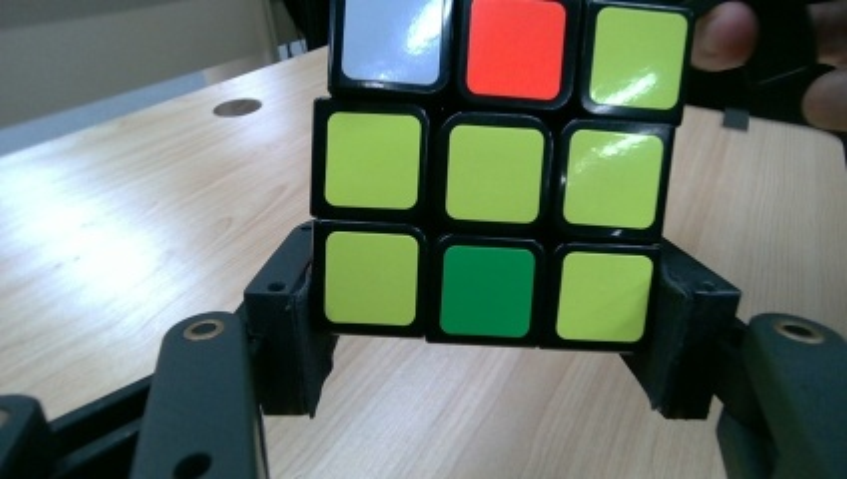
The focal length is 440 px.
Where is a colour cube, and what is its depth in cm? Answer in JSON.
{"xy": [498, 116], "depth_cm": 7.5}
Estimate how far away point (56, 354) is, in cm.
20.9
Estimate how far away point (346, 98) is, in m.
0.076
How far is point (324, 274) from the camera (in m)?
0.079
